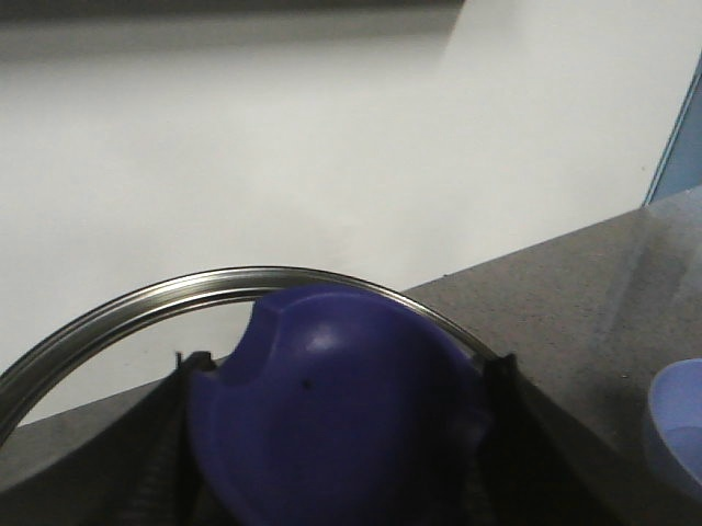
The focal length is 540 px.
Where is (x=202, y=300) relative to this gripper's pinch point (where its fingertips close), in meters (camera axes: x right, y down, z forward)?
(-0.047, -0.014, 0.057)

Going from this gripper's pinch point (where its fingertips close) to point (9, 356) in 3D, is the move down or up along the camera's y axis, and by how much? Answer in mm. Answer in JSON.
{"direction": "down", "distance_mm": 44}

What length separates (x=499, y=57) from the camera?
0.467 m

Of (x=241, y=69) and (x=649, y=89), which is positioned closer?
(x=241, y=69)

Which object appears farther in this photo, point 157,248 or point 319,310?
point 157,248

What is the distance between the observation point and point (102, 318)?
15.7 centimetres

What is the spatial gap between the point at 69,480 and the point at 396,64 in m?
0.390

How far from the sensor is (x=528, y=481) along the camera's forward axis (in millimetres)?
87

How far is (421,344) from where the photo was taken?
0.118m

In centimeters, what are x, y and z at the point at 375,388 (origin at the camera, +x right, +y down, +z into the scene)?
(0.5, 3.1, 11.3)

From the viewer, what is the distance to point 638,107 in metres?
0.626

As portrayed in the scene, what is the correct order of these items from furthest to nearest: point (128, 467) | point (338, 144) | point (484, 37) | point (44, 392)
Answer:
1. point (484, 37)
2. point (338, 144)
3. point (44, 392)
4. point (128, 467)

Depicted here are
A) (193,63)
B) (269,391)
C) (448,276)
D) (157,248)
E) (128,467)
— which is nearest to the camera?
(128,467)

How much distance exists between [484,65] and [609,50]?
170 millimetres

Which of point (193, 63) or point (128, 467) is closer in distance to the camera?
point (128, 467)

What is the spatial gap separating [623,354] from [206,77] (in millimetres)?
439

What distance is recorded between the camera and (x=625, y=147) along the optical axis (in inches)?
25.72

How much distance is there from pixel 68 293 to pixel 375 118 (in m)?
0.254

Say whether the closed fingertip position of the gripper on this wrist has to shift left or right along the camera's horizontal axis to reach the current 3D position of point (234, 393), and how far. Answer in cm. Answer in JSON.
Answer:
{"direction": "left", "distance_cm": 2.1}

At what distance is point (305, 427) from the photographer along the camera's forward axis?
0.343ft

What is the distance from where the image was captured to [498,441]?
0.325 feet

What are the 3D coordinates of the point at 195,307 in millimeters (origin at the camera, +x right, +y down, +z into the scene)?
(-50, 21, 174)

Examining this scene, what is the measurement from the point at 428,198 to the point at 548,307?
17.7cm

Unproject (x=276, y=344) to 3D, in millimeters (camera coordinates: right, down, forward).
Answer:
(-15, 21, 109)

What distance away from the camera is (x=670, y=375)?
0.405 meters

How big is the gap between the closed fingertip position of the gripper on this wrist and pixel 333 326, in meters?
0.015

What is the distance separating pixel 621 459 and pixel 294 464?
5.4 cm
